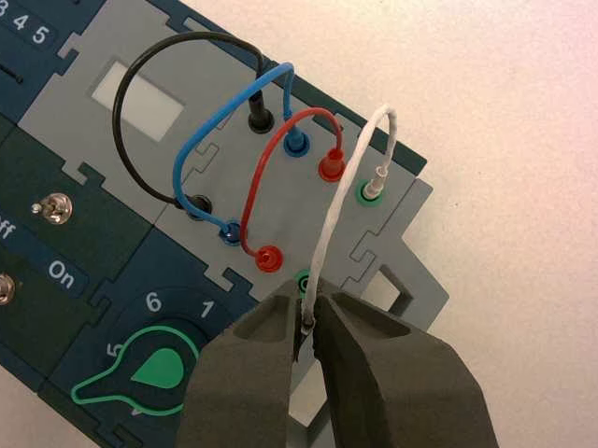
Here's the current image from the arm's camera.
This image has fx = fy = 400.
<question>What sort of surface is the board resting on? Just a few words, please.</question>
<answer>A plain, pale, off-white surface</answer>
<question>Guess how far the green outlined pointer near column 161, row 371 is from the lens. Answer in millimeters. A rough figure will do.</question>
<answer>181 mm</answer>
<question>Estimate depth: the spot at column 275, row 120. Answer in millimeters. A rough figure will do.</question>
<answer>211 mm</answer>
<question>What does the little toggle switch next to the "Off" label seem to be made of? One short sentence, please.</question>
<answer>It seems to be made of shiny metal.</answer>
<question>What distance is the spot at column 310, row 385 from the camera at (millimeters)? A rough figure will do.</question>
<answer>281 mm</answer>
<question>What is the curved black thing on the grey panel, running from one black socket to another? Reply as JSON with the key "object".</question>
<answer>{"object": "cable"}</answer>
